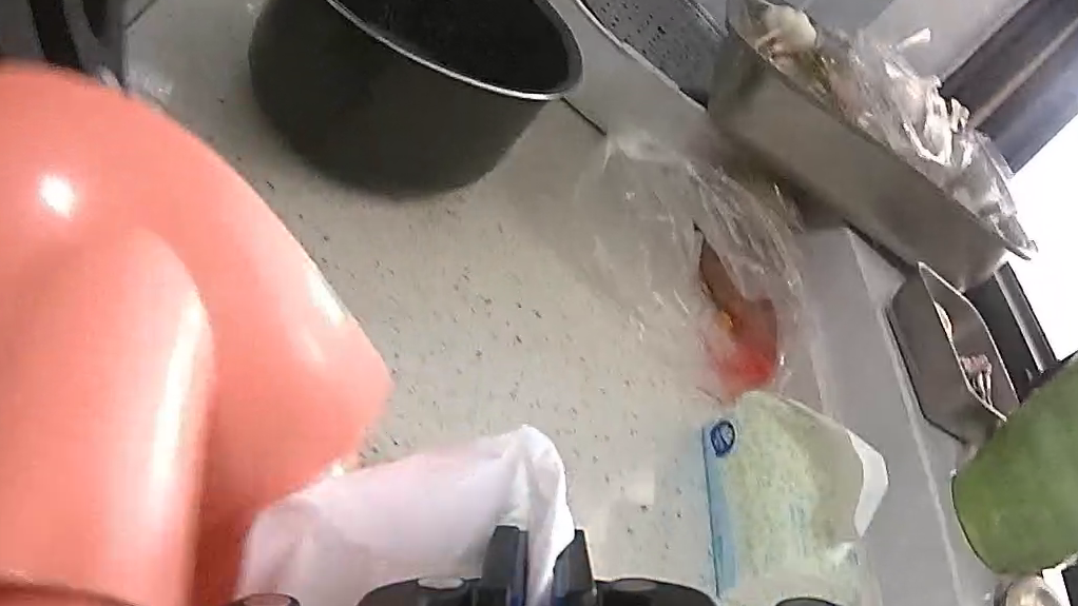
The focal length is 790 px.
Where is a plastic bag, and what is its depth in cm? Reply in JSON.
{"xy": [694, 243], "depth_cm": 58.9}
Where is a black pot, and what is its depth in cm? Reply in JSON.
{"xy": [401, 58], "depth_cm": 37.6}
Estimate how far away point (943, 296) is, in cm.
56.6
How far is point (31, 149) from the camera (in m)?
0.10
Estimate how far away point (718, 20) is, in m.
0.81
